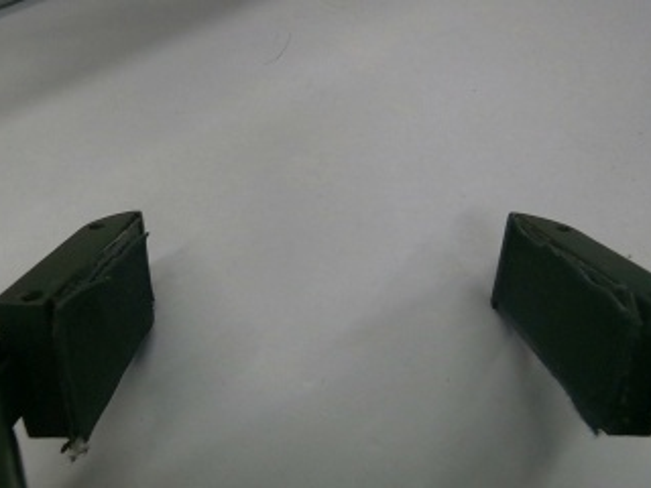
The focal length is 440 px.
- extra depth of the spot at pixel <27, 141> over the spot at pixel <145, 371> (inches): 0.9
- point-to-point distance the spot at pixel <200, 25>–the spot at pixel <145, 371> (inches): 4.3
- the spot at pixel <444, 369> depth value (inches): 3.9
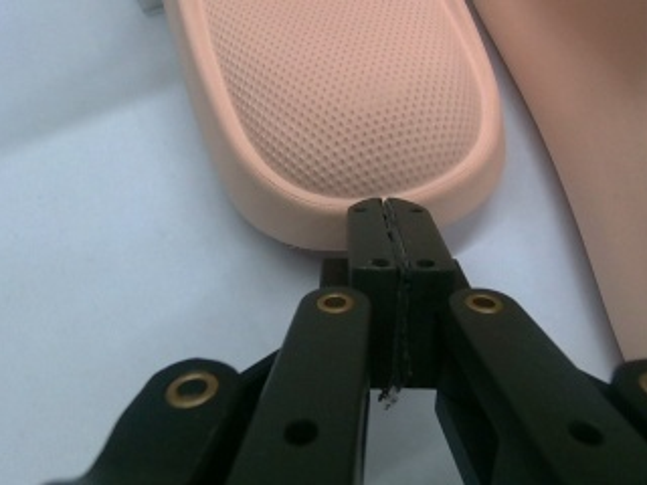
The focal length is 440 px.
- point-to-point distance the spot at pixel <500, 77>–the spot at pixel <31, 364> (inches): 6.9
- the spot at pixel <500, 77> depth value (inches): 6.2
